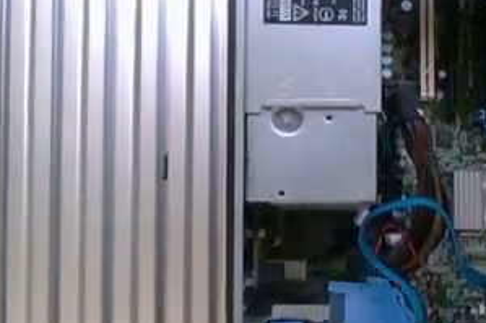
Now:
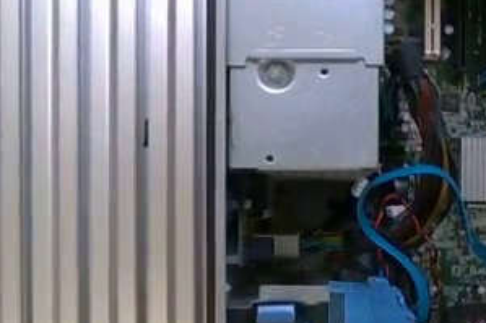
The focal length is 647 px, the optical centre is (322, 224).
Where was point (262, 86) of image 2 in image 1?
[275, 130]
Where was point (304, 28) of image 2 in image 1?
[312, 80]
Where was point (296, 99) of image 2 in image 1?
[305, 141]
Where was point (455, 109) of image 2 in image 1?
[449, 145]
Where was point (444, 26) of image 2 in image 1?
[438, 71]
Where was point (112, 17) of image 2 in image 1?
[136, 62]
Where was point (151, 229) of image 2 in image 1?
[170, 255]
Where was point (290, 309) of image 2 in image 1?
out of view
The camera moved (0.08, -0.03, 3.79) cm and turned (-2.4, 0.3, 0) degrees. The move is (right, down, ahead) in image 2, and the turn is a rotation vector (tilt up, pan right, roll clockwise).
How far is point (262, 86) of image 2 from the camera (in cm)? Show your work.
Match in image 1: (275, 130)
Lens distortion: small
Corrected for the turn = (275, 130) rotated by (2.4, -0.3, 0) degrees = (271, 102)
Parallax in y = 102 − 86 = 16 px
Pixels from centre = 102 − 224 = -122 px
Depth = (focal length × move down − pixels from centre × move ahead) ÷ parallax = (647 × (-0.03) − (-122) × 3.79) ÷ 16 = (-19.41 − (-462.38)) ÷ 16 = 442.97 ÷ 16 = 27.7 cm
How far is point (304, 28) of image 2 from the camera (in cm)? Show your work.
Match in image 1: (312, 80)
Lens distortion: small
Corrected for the turn = (312, 80) rotated by (2.4, -0.3, 0) degrees = (308, 51)
Parallax in y = 51 − 28 = 23 px
Pixels from centre = 51 − 224 = -173 px
Depth = (focal length × move down − pixels from centre × move ahead) ÷ parallax = (647 × (-0.03) − (-173) × 3.79) ÷ 23 = (-19.41 − (-655.67)) ÷ 23 = 636.26 ÷ 23 = 27.7 cm
